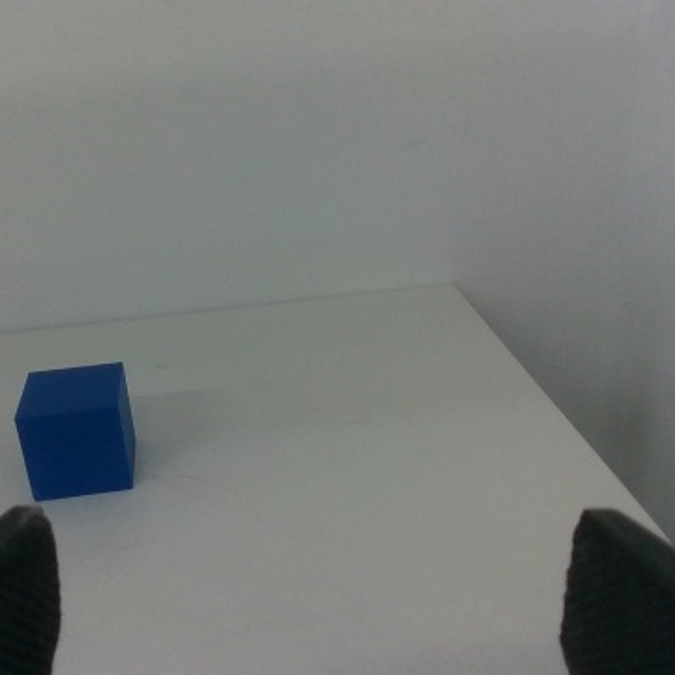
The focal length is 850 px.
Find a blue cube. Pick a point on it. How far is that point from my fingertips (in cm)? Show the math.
Where the fingertips would meet: pixel (310, 570), depth ≈ 11.9 cm
Blue cube: pixel (75, 432), depth ≈ 43.3 cm
Ahead = object depth - fingertip depth = 43.3 - 11.9 = 31.4 cm
Right of the fingertips ≈ -10.0 cm
Down from the fingertips ≈ 1.4 cm
Distance = √(ahead² + right² + down²) = √(31.4² + (-10.0)² + 1.4²) = 33.0 cm
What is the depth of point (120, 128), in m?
0.605
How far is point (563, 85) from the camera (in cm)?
62.0
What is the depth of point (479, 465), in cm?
45.0
